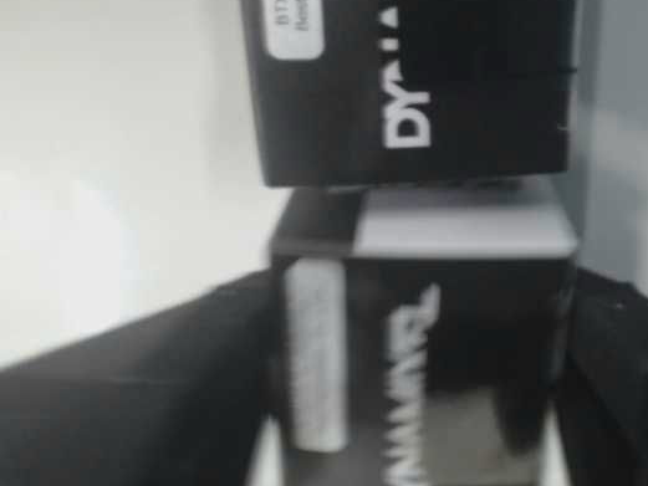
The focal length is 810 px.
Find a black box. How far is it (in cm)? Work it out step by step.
Pixel: (404, 66)
Opposite edges: (250, 68), (573, 68)
Span in pixels = 573 − 250 = 323 px
True span ≈ 4.7 cm
Distance from the camera = focal length × true span / span in pixels = 810 × 4.7 / 323 = 11.8 cm
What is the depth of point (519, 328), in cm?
11.9
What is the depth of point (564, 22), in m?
0.114
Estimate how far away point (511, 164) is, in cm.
12.2
